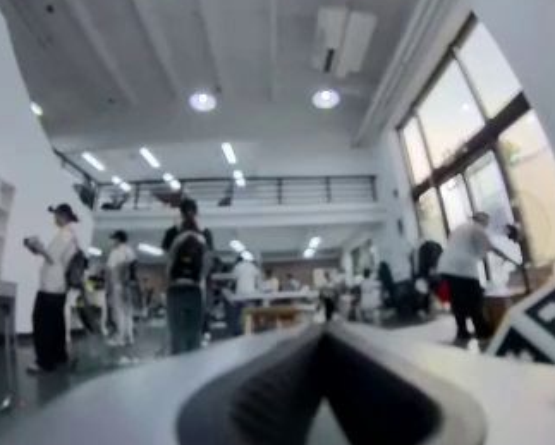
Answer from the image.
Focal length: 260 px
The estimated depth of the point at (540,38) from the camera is 4.6 feet.
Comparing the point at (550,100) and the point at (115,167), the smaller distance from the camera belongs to the point at (550,100).
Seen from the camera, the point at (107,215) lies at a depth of 18.5 feet.
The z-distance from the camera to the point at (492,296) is 6.8 feet.
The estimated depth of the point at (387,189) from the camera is 19.0 feet.
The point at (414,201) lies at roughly 16.7 feet from the camera.
